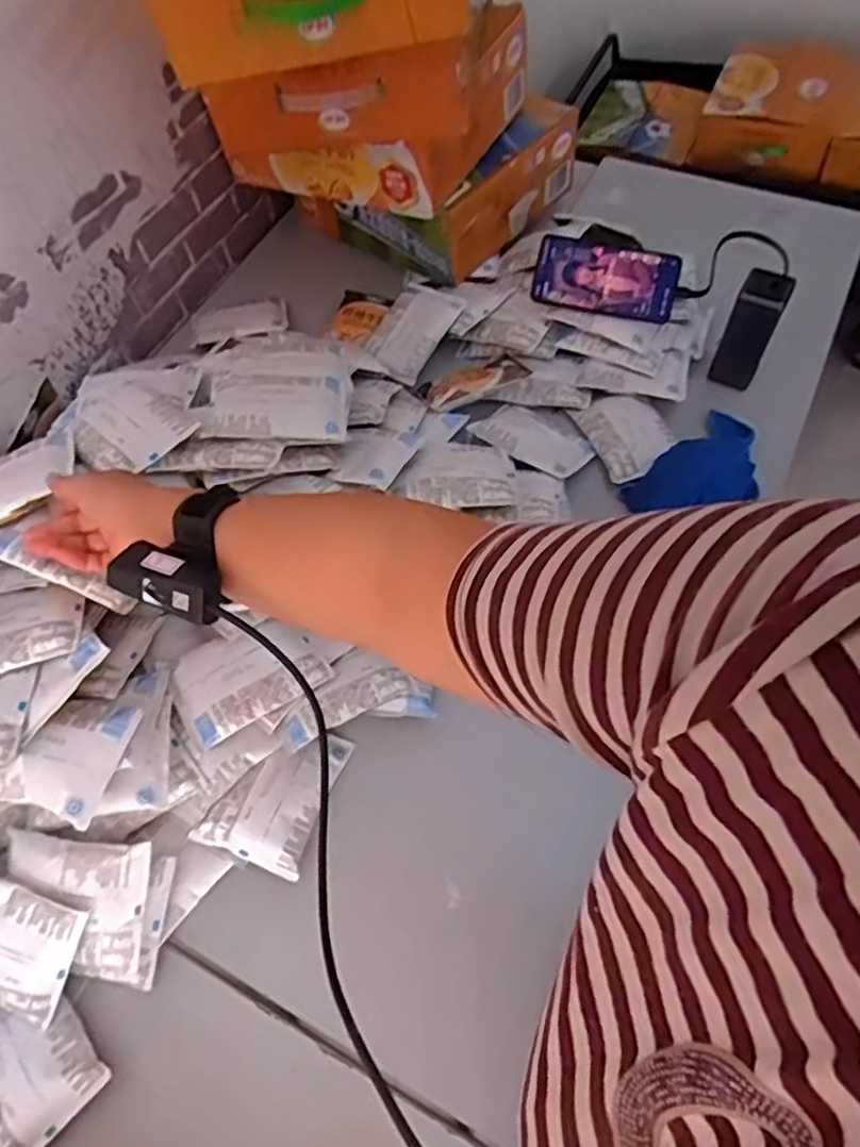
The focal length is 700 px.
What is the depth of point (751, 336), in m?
0.801
